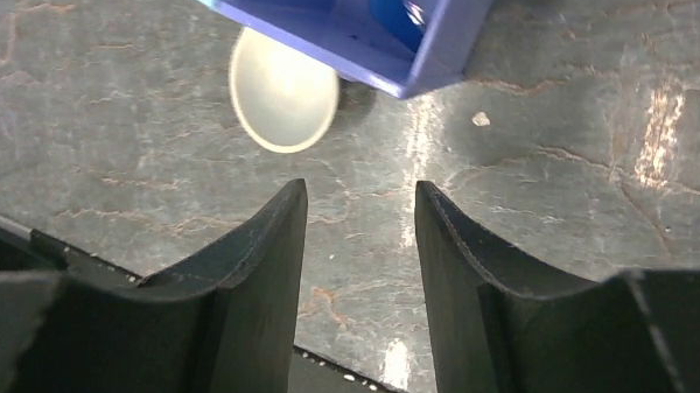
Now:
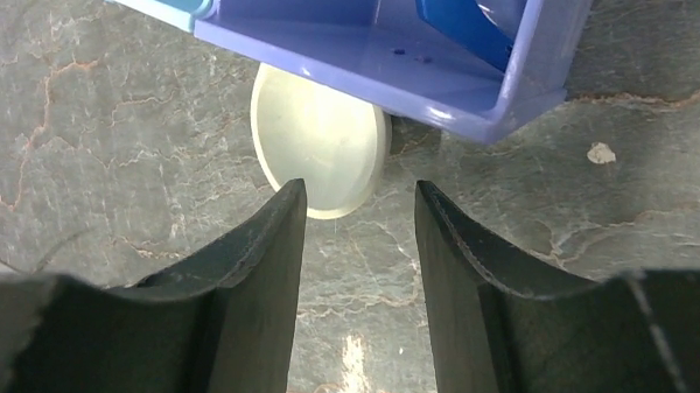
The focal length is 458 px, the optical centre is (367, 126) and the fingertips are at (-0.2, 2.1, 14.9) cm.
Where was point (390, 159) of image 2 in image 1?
[337, 112]
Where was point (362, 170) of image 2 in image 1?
[316, 120]
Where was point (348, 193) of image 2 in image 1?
[302, 135]
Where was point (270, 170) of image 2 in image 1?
[242, 116]
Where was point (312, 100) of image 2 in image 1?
[282, 62]
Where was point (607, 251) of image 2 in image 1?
[478, 184]
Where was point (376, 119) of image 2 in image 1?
[332, 82]
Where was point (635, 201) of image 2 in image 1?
[497, 152]
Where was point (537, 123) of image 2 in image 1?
[442, 94]
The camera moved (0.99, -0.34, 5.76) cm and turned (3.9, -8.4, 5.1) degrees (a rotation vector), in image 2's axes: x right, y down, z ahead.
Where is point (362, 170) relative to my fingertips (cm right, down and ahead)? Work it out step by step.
Match in image 1: (316, 120)
Lens distortion: small
Corrected for the turn = (316, 120) rotated by (-3.9, 8.4, -5.1) degrees = (384, 153)
Disparity in x = 384 − 362 = 22 px
Pixels from centre = 384 − 367 = 17 px
Depth = (focal length × move right − pixels from centre × move ahead) / disparity = (458 × 0.99 − 17 × 5.76) / 22 = (453.42 − 97.92) / 22 = 355.5 / 22 = 16.2 cm
Right of the camera = (x − centre x) × depth / focal length = (362 − 367) × 16.2 / 458 = -0.2 cm
Down from the camera = (y − centre y) × depth / focal length = (170 − 126) × 16.2 / 458 = 1.6 cm
From the fingertips = (right, down, depth) − fingertips = (-0.2, 1.6, 16.2) − (-0.2, 2.1, 14.9) = (0.0, -0.5, 1.3) cm
Between the fingers? maybe
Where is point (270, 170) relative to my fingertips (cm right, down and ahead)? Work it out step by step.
Match in image 1: (242, 116)
Lens distortion: small
Corrected for the turn = (242, 116) rotated by (-3.9, 8.4, -5.1) degrees = (313, 155)
Disparity in x = 313 − 270 = 43 px
Pixels from centre = 313 − 367 = -54 px
Depth = (focal length × move right − pixels from centre × move ahead) / disparity = (458 × 0.99 − (-54) × 5.76) / 43 = (453.42 − (-311.04)) / 43 = 764.46 / 43 = 17.8 cm
Right of the camera = (x − centre x) × depth / focal length = (270 − 367) × 17.8 / 458 = -3.8 cm
Down from the camera = (y − centre y) × depth / focal length = (170 − 126) × 17.8 / 458 = 1.7 cm
From the fingertips = (right, down, depth) − fingertips = (-3.8, 1.7, 17.8) − (-0.2, 2.1, 14.9) = (-3.6, -0.4, 2.9) cm
Between the fingers? no
